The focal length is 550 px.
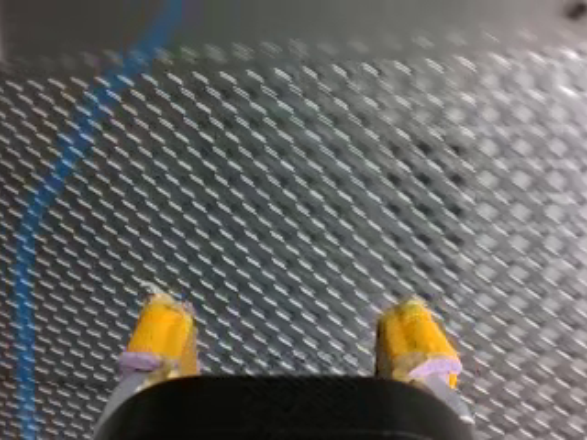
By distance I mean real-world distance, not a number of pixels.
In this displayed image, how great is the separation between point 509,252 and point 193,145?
230 mm

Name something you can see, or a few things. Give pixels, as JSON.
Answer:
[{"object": "cable", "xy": [39, 209]}]

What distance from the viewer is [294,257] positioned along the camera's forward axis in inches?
15.83

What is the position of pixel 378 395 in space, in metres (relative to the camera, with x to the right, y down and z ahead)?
(0.013, 0.027, 0.085)

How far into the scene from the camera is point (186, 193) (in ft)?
1.357

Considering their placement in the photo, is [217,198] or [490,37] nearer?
[490,37]

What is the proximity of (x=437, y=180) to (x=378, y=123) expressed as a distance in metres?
0.053

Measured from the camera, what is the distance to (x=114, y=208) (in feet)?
1.421

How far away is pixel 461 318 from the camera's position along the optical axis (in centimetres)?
37.9

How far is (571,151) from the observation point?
1.119 feet

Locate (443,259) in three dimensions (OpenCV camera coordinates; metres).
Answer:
(0.101, 0.027, 0.375)

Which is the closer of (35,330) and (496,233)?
(496,233)

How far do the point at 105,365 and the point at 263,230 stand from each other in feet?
0.633

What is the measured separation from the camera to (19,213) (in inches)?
18.04

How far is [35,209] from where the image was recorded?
0.452 meters

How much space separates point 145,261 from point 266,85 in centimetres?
16.9

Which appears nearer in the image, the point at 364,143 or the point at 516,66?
the point at 516,66

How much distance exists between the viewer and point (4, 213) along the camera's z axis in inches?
18.17
